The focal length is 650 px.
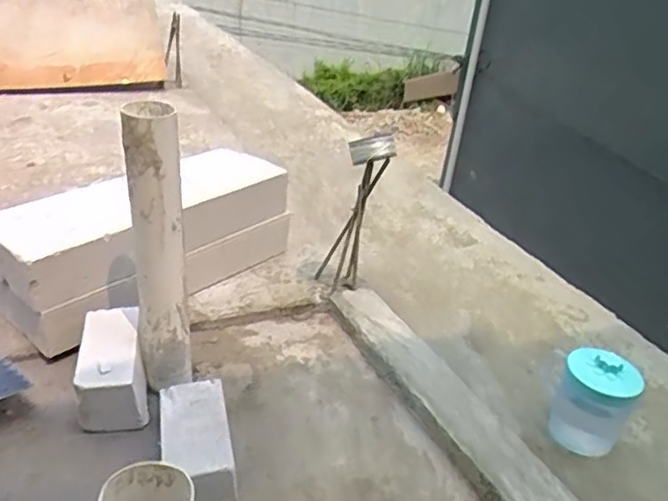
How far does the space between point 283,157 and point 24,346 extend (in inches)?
50.38

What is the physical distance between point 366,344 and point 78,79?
1.84 metres

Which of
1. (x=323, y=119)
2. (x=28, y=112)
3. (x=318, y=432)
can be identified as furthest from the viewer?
(x=323, y=119)

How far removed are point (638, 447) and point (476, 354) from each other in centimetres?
34.3

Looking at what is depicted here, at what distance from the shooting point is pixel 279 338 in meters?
1.33

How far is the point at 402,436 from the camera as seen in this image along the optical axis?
1125 mm

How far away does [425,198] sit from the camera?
210.3 centimetres

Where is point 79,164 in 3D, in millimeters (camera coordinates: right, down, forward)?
(-756, -254, 1934)

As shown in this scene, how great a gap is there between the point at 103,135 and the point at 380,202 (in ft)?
3.10

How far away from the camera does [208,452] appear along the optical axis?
951 mm

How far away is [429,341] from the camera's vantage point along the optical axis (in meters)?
1.33

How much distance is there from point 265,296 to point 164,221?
0.48 metres

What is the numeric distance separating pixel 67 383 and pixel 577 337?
1060 millimetres

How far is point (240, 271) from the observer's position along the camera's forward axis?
4.944 feet

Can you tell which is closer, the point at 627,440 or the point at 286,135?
the point at 627,440

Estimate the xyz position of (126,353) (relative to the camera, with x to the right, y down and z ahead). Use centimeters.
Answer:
(-34.1, 17.0, 106.9)

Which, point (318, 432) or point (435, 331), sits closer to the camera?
point (318, 432)

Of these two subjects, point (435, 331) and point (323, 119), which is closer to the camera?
point (435, 331)

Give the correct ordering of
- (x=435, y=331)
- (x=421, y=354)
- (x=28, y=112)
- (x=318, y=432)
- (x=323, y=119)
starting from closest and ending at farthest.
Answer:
(x=318, y=432)
(x=421, y=354)
(x=435, y=331)
(x=28, y=112)
(x=323, y=119)

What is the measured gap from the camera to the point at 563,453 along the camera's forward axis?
109.8cm

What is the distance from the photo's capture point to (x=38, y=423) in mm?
1054

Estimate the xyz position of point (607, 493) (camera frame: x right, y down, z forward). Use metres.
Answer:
(0.443, 0.393, 1.054)

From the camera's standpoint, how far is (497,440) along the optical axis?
108.6cm
